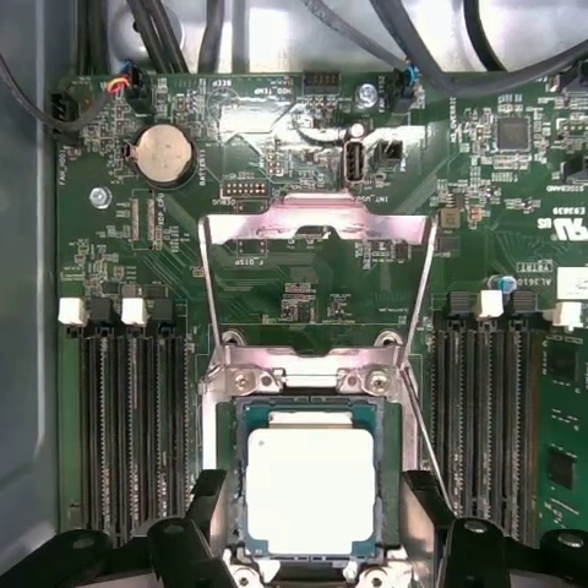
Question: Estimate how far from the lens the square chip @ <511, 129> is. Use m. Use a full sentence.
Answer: In this image, the depth of the square chip @ <511, 129> is roughly 0.170 meters.

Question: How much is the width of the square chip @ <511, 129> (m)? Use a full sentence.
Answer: The square chip @ <511, 129> is roughly 0.011 meters across.

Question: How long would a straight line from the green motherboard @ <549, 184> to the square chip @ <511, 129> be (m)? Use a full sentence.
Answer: The 3D distance between the green motherboard @ <549, 184> and the square chip @ <511, 129> comes to 0.024 meters.

